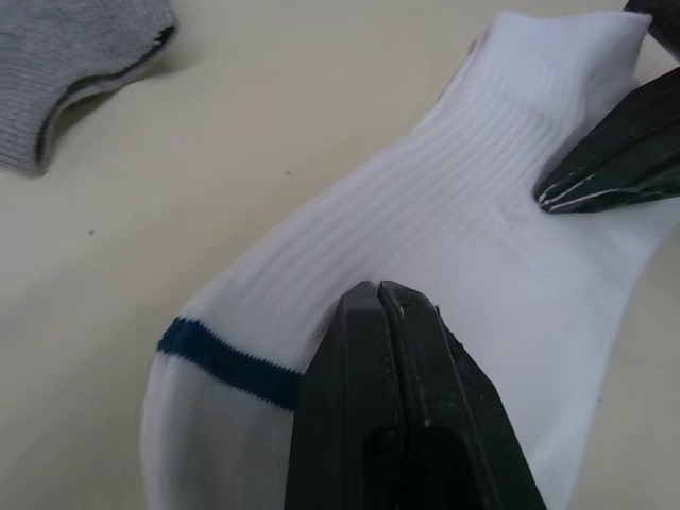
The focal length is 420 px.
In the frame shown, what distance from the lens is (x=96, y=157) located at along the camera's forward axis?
0.113m

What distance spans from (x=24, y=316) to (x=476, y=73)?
156 mm

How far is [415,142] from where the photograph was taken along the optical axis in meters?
0.130

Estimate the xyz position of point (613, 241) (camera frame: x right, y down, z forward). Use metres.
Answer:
(0.085, -0.004, 0.129)

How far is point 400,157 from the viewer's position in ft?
0.408

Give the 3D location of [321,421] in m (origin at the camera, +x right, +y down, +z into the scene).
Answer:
(-0.003, 0.024, 0.060)

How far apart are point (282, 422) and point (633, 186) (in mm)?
113

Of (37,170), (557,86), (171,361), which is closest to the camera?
(171,361)

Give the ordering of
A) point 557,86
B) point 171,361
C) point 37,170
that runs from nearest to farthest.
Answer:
1. point 171,361
2. point 37,170
3. point 557,86

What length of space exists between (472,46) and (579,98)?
47 millimetres

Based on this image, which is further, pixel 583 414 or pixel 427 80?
pixel 427 80

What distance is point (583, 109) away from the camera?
5.67 inches

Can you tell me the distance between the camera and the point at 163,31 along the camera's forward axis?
0.376 ft

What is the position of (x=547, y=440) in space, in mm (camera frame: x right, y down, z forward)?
(48, 43, 96)

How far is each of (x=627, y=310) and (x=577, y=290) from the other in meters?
0.020

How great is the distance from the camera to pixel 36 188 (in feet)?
0.346

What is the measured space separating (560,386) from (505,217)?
0.048 metres

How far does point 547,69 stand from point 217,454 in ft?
0.533

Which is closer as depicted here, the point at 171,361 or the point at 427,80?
the point at 171,361

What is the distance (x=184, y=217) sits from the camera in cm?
10.3

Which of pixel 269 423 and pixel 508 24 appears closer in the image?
pixel 269 423

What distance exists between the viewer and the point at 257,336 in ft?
0.274

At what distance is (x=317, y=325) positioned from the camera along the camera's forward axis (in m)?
0.089
